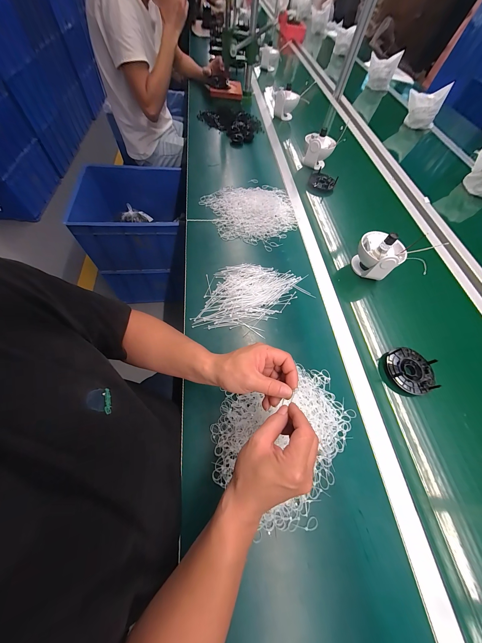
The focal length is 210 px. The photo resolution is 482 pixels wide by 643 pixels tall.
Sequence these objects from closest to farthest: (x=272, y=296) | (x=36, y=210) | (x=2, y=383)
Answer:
(x=2, y=383)
(x=272, y=296)
(x=36, y=210)

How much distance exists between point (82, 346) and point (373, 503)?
498 mm

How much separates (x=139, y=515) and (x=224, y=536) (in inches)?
4.15

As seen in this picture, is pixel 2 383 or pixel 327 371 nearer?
pixel 2 383

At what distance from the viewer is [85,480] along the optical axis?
195 millimetres

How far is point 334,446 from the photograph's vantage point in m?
0.389

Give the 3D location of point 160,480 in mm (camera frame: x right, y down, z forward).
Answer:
(-113, 223, 301)

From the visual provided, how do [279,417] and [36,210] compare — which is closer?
[279,417]

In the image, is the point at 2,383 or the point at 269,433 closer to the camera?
the point at 2,383

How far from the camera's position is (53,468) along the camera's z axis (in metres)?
0.174

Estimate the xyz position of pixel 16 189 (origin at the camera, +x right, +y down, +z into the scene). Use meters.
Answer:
(-1.384, -0.813, 1.320)

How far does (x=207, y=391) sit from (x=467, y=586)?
1.598ft

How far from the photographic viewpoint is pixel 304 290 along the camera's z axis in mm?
557

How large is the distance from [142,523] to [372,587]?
34.6 cm

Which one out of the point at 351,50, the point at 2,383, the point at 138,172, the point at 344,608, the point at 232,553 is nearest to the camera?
the point at 2,383

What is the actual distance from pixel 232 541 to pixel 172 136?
154.4 centimetres

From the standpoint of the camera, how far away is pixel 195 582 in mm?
219

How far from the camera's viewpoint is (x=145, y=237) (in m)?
0.911

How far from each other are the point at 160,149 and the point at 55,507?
1.395 metres

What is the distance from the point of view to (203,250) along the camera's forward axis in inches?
23.28

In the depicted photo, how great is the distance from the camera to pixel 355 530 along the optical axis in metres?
0.340

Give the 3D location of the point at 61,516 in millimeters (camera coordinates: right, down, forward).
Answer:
(-143, 155, 170)

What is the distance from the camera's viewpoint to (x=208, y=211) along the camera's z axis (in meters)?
0.675
